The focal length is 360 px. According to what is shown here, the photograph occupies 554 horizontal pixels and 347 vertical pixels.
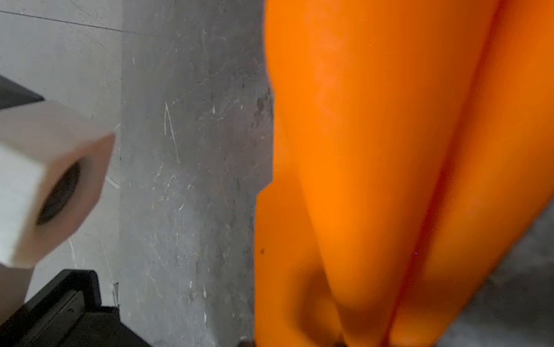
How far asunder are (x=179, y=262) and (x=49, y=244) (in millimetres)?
165

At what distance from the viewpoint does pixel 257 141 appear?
0.143 meters

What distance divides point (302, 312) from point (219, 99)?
0.110 metres

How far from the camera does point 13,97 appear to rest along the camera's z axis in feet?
0.302

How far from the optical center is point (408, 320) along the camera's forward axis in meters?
0.074

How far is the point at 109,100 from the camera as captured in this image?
2.144ft

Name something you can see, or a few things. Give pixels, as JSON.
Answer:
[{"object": "paper", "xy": [384, 51]}]

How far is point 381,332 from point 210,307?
13.6 centimetres

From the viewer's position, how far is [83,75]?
2.061 feet

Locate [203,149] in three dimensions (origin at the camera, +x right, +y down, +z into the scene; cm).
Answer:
(-4.1, -1.3, 20.4)

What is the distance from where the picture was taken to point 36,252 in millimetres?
91

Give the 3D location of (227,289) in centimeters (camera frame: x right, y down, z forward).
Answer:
(-2.3, 5.0, 17.4)

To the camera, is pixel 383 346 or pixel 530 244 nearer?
pixel 530 244

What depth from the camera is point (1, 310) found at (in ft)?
0.384

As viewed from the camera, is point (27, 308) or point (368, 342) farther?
point (27, 308)

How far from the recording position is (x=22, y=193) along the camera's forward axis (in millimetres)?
79

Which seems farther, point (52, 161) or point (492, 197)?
point (52, 161)

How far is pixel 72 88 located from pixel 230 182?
22.73 inches
